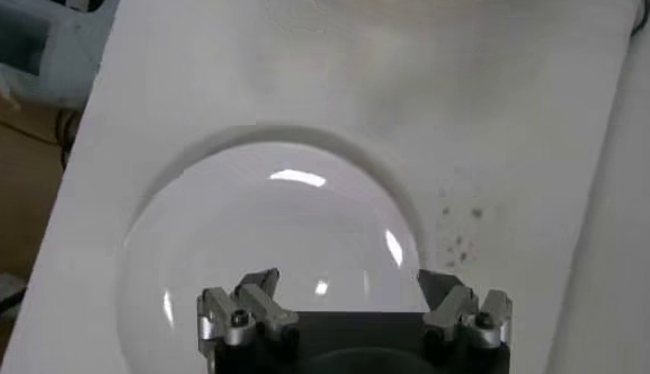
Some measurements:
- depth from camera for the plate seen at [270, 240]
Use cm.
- 40.6 cm
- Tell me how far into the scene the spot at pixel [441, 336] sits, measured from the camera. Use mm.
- 146 mm
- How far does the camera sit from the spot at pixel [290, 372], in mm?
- 129 mm
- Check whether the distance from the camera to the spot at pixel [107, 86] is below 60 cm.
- yes
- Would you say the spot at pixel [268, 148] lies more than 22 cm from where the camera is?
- yes
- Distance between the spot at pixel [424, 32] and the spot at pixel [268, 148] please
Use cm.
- 23.3 cm
